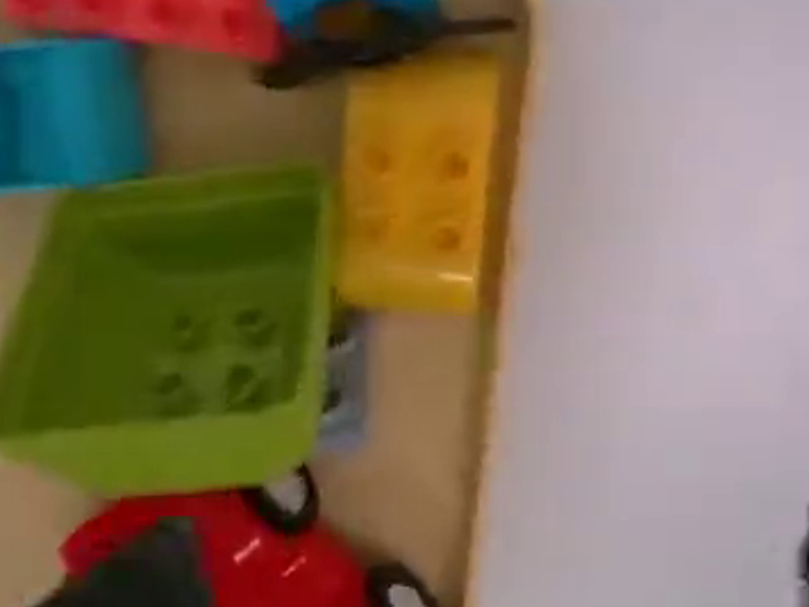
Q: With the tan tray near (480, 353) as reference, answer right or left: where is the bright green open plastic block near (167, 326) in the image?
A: Left
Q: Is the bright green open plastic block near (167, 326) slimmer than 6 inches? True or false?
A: True
